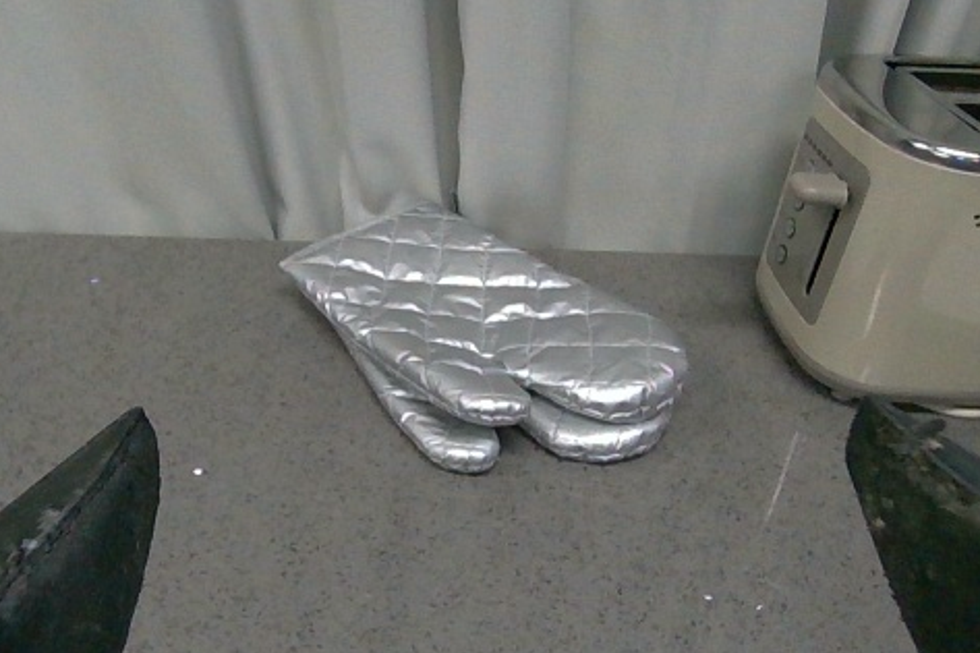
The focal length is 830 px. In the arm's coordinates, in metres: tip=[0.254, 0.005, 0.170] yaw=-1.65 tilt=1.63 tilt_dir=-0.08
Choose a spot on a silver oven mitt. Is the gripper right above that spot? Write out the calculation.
Silver oven mitt: at (473, 334)
Spot straight below the gripper: below the image
Error right in the image ~ 0.035 m
Error up in the image ~ 0.378 m
Image right, in the arm's axes = (cos(yaw), sin(yaw)) = (cos(-1.65), sin(-1.65)) = (-0.079, -0.997)
Image up, in the arm's axes = (-sin(yaw), cos(yaw)) = (0.997, -0.079)
Move = error right * image right + error up * image up = 0.035 * (-0.079, -0.997) + 0.378 * (0.997, -0.079) = (0.374, -0.065) m
New position = tip + move = (0.254, 0.005) + (0.374, -0.065) = (0.628, -0.060) m
Length of the move = sqrt(0.374**2 + (-0.065)**2) = 0.380 m
Lined up (within 0.02 m)? 0.380 >= 0.02, so no
